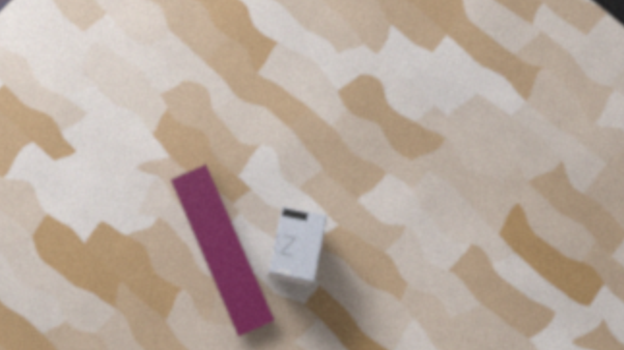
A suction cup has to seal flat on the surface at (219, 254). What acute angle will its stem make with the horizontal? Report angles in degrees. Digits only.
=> 90
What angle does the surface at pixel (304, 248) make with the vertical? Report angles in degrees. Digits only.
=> 90
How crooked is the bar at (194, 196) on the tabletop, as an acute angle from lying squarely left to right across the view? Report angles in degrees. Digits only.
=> 66
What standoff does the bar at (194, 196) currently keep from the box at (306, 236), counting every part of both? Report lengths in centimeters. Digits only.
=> 0.7
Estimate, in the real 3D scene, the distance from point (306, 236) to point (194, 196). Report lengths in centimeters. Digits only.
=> 9.3
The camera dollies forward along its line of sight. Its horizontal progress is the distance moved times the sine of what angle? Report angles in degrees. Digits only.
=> 10
